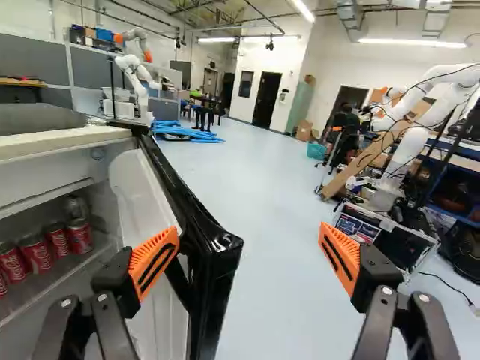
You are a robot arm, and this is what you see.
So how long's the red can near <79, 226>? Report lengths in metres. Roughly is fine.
0.11

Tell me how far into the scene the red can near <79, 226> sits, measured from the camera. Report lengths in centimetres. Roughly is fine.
52

